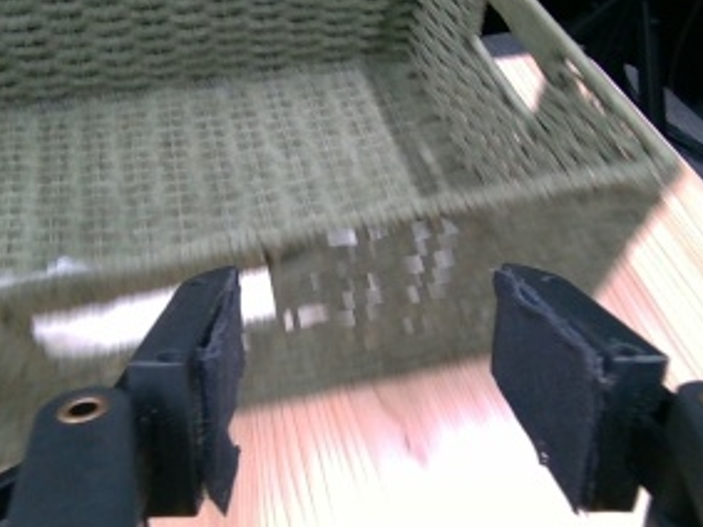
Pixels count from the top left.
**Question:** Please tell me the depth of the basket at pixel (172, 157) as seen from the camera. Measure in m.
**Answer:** The distance between the lens and the basket at pixel (172, 157) is 0.351 meters.

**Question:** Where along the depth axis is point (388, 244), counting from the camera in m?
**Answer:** The scene depth at point (388, 244) is 0.185 meters.

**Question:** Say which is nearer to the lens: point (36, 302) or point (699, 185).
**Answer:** Looking at point (36, 302) and point (699, 185), the camera sits closer to point (36, 302).

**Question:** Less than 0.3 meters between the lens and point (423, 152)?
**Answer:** no

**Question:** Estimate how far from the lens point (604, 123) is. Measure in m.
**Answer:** Measured from the camera, point (604, 123) is 0.232 meters away.

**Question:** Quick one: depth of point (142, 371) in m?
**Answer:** The camera is separated from point (142, 371) by 0.068 meters.

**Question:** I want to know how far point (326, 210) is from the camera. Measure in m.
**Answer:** The camera sees point (326, 210) at a depth of 0.331 meters.

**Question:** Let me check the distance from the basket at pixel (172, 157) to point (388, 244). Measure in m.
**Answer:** From the basket at pixel (172, 157) to point (388, 244) it is 0.221 meters.

